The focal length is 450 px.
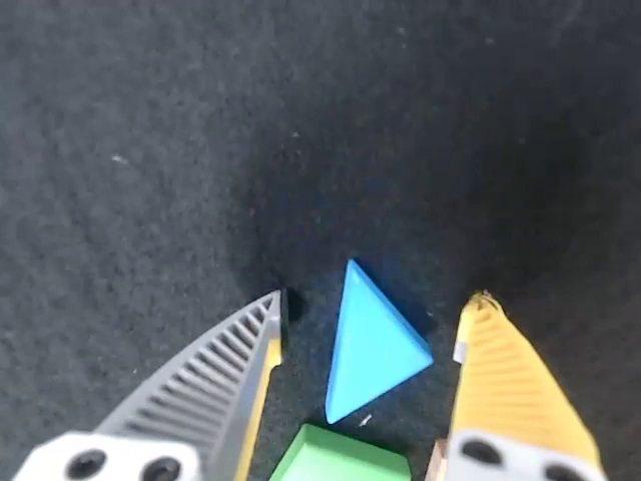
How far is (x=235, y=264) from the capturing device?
0.110 m

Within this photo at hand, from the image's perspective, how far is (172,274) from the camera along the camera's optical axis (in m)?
0.111

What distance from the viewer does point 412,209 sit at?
0.338ft

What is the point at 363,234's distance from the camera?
10.6 centimetres

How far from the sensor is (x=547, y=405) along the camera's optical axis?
0.274ft

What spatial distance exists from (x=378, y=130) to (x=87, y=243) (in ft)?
0.235

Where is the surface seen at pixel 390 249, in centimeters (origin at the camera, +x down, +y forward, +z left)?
(0.3, 10.7, -1.9)

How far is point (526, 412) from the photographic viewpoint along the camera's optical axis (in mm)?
82

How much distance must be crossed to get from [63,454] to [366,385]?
7.0cm

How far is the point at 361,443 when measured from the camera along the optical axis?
0.425 ft

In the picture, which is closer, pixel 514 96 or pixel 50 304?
pixel 514 96

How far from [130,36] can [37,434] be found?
0.367 ft

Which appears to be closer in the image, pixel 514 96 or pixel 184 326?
pixel 514 96

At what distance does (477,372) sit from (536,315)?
0.102ft

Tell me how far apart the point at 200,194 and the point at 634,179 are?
94 millimetres

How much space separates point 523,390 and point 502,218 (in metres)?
0.037

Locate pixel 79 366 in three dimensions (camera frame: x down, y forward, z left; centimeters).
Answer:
(3.5, 12.1, 6.1)

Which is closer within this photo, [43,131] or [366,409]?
[43,131]

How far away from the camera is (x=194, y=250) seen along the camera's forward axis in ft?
0.355

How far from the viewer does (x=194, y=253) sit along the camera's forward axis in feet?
0.357

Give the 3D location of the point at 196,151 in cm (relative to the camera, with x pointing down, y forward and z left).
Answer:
(-1.8, 9.9, 2.5)
